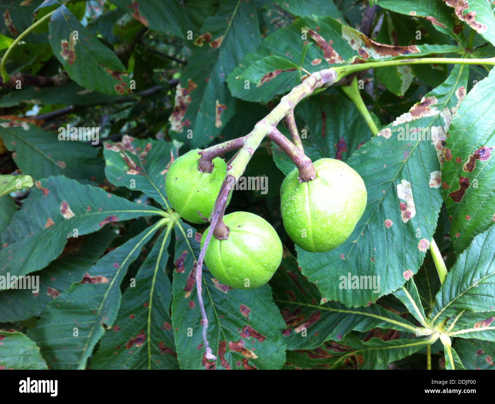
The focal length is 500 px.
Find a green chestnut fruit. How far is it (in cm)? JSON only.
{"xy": [323, 206], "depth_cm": 22.7}
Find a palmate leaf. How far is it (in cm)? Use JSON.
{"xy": [393, 200], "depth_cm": 28.8}
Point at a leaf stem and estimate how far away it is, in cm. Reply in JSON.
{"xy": [360, 104], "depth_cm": 31.6}
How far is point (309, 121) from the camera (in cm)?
33.2
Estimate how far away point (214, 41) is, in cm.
38.9
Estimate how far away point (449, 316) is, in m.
0.30
